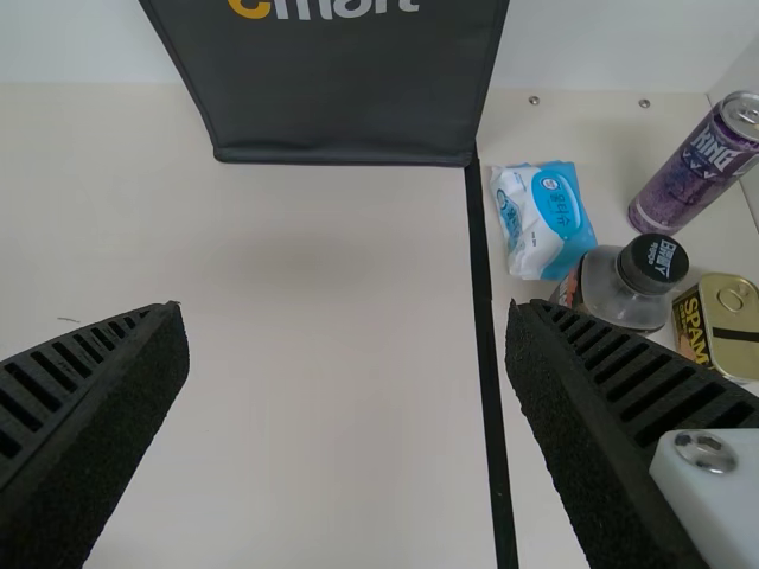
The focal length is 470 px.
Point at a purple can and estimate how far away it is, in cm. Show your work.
Position in the image: (693, 172)
Edge pixels: (679, 147), (728, 188)
Size in pixels = √((728 − 679)² + (188 − 147)²) = 64 px
True size ≈ 5.6 cm
Depth = focal length × true size / size in pixels = 470 × 5.6 / 64 = 41.1 cm
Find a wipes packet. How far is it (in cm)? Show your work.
Position in the image: (544, 218)
Edge pixels: (501, 230), (585, 211)
Size in pixels = √((585 − 501)² + (230 − 211)²) = 86 px
True size ≈ 8.4 cm
Depth = focal length × true size / size in pixels = 470 × 8.4 / 86 = 45.9 cm
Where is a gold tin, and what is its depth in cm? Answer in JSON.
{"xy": [718, 320], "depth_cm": 41.8}
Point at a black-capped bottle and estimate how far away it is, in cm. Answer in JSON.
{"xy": [624, 291], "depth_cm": 33.5}
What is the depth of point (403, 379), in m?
0.435
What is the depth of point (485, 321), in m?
0.461
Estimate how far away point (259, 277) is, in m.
0.475
